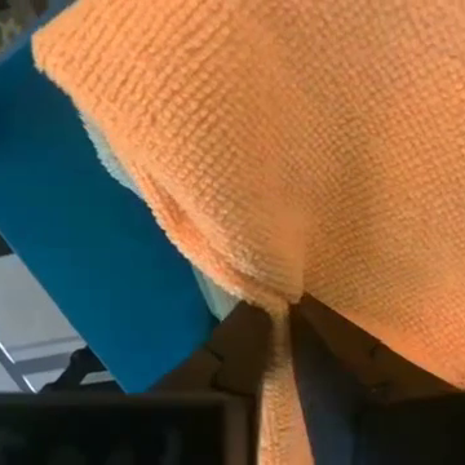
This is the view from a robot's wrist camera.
Operator: The tray near (x=66, y=206) is fixed in place; which horizontal direction should the orange towel near (x=428, y=168) be shifted to reach it?
Robot: left
Operator: To move toward the tray near (x=66, y=206), should the gripper go up or down in the image?
Robot: up
